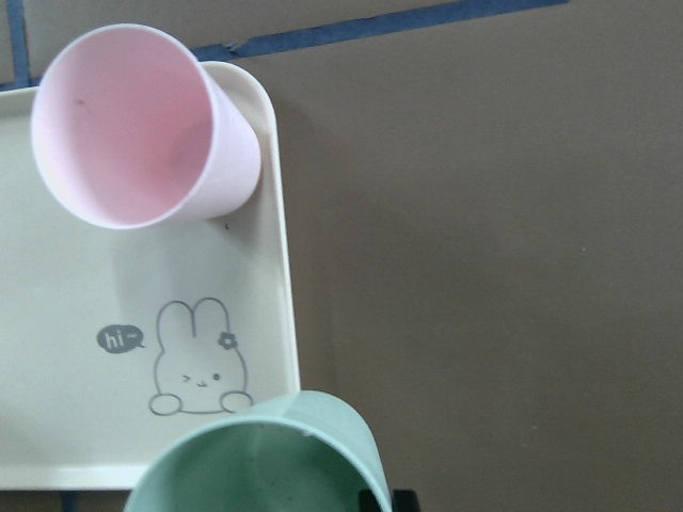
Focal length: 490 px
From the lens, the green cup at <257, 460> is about 8.6 inches away.
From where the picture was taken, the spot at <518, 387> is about 9.7 inches away.
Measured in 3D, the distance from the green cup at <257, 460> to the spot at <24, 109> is 9.3 inches.
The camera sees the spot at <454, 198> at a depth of 9.9 inches.
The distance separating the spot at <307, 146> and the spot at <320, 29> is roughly 2.4 inches.
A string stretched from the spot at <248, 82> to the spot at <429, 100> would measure 3.7 inches.
